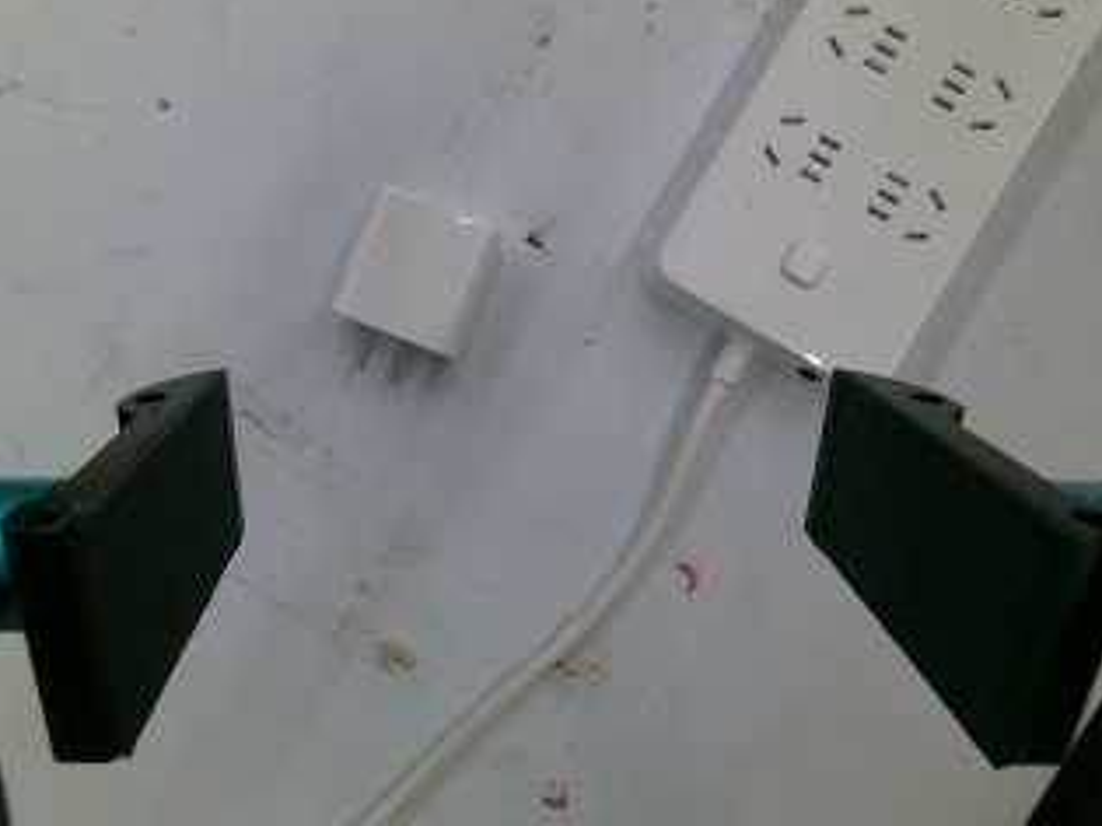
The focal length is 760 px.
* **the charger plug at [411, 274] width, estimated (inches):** 2.0
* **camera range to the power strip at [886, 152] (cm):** 24.8
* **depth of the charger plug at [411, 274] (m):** 0.271
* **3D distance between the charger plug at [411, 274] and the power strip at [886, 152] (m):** 0.164
